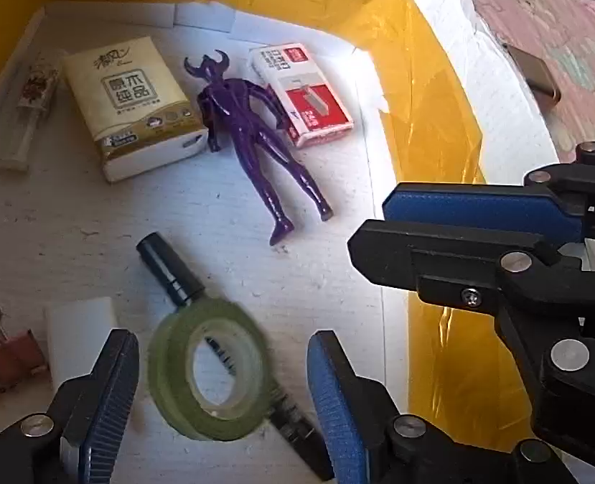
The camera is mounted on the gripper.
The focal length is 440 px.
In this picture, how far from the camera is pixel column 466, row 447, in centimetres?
7.9
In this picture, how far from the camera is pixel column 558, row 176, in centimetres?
11.0
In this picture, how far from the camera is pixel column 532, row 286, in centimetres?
7.6
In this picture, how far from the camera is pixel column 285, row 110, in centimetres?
23.8
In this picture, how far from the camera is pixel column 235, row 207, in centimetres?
21.9
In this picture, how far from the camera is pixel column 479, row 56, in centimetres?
16.8
